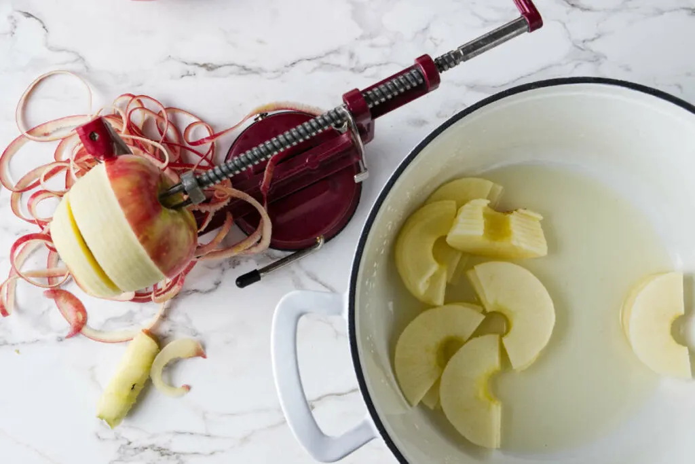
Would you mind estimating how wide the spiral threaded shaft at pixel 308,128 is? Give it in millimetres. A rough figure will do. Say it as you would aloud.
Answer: nine millimetres
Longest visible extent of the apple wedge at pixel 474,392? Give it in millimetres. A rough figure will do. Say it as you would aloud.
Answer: sixty-seven millimetres
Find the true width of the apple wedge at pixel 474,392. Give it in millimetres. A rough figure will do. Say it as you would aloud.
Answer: thirty-two millimetres
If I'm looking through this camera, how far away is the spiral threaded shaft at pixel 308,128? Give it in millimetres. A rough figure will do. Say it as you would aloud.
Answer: five hundred nine millimetres
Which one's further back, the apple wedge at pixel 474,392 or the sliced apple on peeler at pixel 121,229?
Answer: the apple wedge
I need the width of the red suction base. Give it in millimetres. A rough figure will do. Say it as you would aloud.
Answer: eighty-seven millimetres
